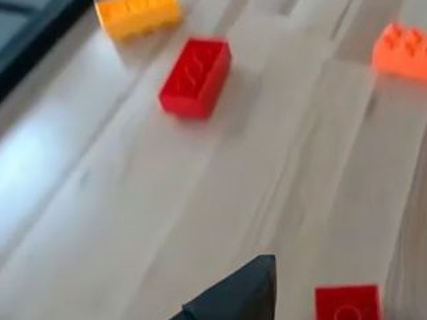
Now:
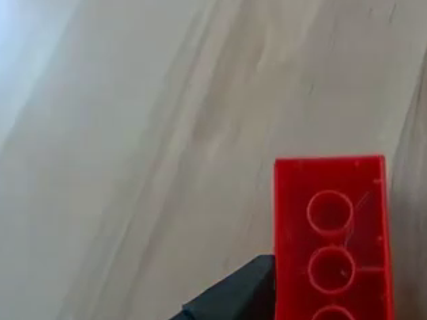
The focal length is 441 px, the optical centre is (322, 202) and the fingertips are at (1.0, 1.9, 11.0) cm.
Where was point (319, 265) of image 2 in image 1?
out of view
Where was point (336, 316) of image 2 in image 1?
out of view
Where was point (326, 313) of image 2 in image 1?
out of view
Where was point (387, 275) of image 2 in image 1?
out of view
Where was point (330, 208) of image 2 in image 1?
[347, 316]
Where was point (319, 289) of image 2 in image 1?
out of view
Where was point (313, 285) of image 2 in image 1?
out of view
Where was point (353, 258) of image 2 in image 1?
out of view
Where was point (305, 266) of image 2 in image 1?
out of view
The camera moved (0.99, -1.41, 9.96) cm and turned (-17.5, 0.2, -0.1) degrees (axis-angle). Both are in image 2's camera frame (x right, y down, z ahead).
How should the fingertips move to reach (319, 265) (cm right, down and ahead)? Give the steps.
Match in image 1: out of view, so can't triangulate
Estimated depth: about 12.1 cm
Right of the camera = (x - centre x) * depth / focal length = (319 - 322) * 12.1 / 441 = -0.1 cm
Down from the camera = (y - centre y) * depth / focal length = (265 - 202) * 12.1 / 441 = 1.7 cm
From the fingertips = (right, down, depth) - fingertips = (-0.1, 1.7, 12.1) - (1.0, 1.9, 11.0) = (-1.1, -0.2, 1.1) cm
Is that point where the fingertips would close? maybe
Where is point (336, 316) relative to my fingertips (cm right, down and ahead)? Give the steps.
Match in image 1: out of view, so can't triangulate
Estimated depth: about 11.8 cm
Right of the camera = (x - centre x) * depth / focal length = (336 - 322) * 11.8 / 441 = 0.4 cm
Down from the camera = (y - centre y) * depth / focal length = (316 - 202) * 11.8 / 441 = 3.1 cm
From the fingertips = (right, down, depth) - fingertips = (0.4, 3.1, 11.8) - (1.0, 1.9, 11.0) = (-0.6, 1.2, 0.8) cm
Is that point where the fingertips would close? maybe
